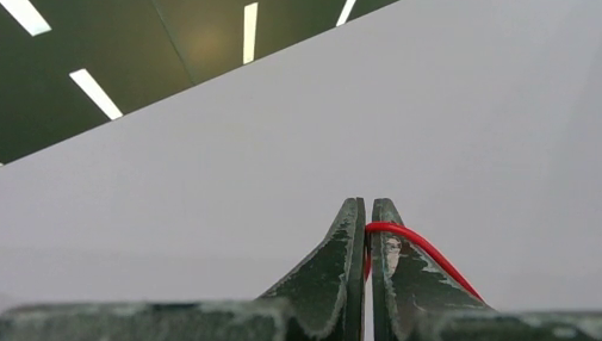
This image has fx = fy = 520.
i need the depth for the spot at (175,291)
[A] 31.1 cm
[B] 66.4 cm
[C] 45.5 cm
B
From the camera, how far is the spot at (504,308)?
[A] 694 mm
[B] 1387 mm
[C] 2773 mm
A
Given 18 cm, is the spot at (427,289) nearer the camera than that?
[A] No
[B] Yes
B
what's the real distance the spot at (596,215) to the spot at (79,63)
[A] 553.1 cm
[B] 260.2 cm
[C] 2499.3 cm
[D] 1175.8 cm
B
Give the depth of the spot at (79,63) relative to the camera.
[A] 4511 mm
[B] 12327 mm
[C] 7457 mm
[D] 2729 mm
D
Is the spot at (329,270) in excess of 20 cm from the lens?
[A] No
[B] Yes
A
